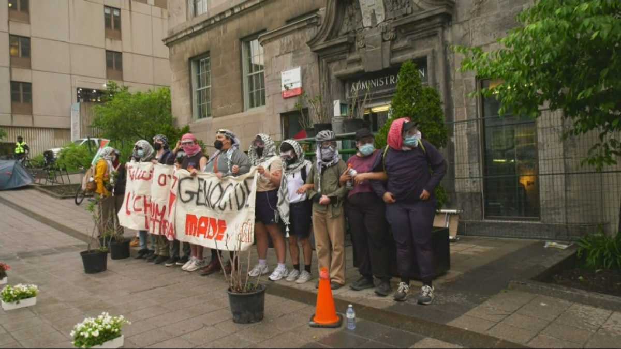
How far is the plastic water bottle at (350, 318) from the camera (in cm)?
460.5
